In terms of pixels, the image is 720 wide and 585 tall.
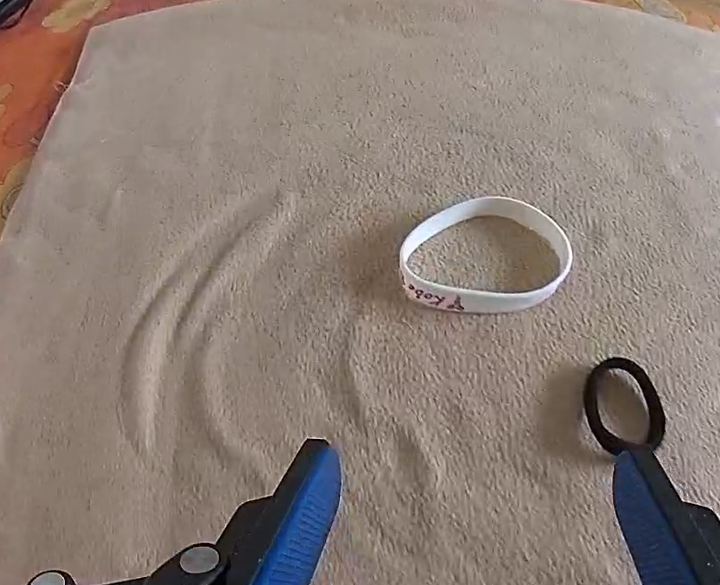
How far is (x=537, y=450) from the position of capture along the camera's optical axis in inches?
7.07

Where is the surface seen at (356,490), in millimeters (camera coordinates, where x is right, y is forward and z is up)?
(-3, 173, -64)

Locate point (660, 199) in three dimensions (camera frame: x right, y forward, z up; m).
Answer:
(0.154, 0.252, 0.050)

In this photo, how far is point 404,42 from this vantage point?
1.036ft

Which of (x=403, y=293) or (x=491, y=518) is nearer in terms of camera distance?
(x=491, y=518)

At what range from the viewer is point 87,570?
0.155 metres

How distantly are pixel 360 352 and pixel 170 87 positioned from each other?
0.201 metres

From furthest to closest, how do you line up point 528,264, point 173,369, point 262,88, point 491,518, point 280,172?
point 262,88 > point 280,172 > point 528,264 > point 173,369 > point 491,518

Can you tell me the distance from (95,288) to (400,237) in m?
0.134

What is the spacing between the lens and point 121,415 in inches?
7.35

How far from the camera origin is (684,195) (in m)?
0.255

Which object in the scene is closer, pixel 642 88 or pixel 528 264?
pixel 528 264

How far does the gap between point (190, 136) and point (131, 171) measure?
0.117 feet

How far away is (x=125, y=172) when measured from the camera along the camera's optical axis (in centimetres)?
25.4

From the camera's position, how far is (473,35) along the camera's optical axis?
324 mm

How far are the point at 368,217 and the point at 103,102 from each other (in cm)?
18.4

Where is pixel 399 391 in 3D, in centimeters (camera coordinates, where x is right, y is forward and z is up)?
(1.3, 19.3, -3.5)

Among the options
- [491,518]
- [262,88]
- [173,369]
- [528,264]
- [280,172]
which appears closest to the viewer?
[491,518]

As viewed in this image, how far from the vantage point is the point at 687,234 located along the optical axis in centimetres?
23.9

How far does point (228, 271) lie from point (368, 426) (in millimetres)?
86

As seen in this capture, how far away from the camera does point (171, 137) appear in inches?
10.53

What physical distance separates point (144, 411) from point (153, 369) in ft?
0.055

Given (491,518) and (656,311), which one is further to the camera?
(656,311)
